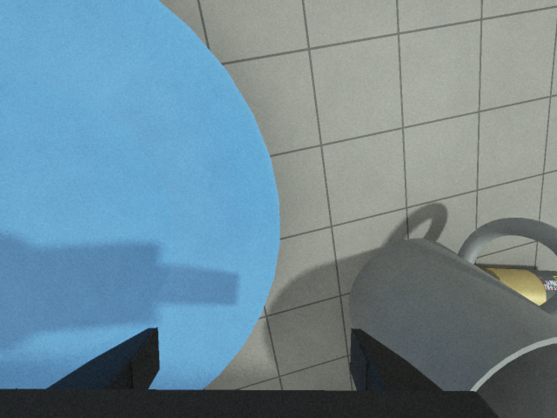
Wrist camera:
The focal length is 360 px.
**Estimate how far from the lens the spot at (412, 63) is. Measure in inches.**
Its depth is about 7.8 inches.

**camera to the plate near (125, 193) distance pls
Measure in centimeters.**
About 18.3 centimeters from the camera.

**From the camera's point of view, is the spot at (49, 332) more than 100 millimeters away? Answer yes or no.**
Yes.

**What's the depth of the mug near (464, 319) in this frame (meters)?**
I'd estimate 0.161 meters.

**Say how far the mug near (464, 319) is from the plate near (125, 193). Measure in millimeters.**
About 171 millimeters, straight-line.

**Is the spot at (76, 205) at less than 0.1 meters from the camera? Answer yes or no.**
No.

